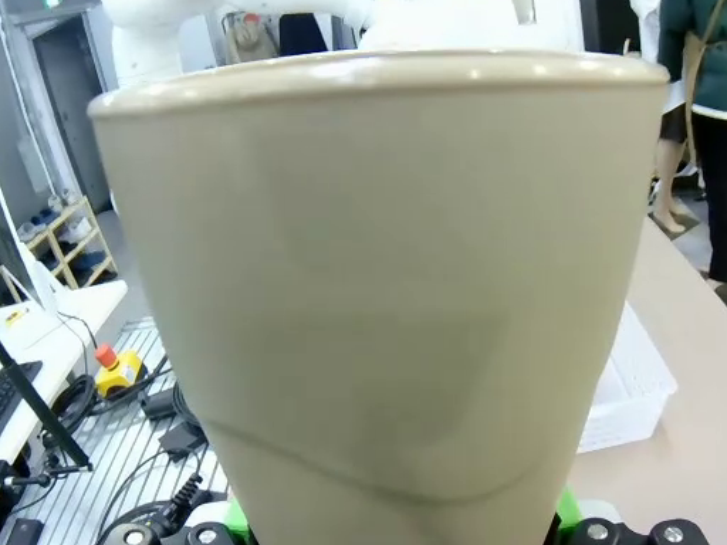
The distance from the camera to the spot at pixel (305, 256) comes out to 52 millimetres.
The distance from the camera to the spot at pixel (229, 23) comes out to 3507 millimetres.
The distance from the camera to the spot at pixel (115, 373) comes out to 857 millimetres.
